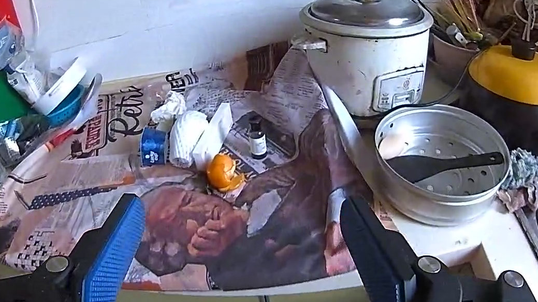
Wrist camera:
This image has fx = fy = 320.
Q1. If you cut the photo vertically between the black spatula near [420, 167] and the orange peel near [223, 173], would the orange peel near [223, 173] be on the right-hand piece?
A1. no

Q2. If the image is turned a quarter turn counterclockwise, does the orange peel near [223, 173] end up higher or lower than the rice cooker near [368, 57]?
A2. lower

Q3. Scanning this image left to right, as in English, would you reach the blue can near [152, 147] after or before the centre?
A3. before

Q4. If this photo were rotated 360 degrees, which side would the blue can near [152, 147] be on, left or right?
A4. left

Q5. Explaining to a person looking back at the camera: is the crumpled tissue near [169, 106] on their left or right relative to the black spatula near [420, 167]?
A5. right

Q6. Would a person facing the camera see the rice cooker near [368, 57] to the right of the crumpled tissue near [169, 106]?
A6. no

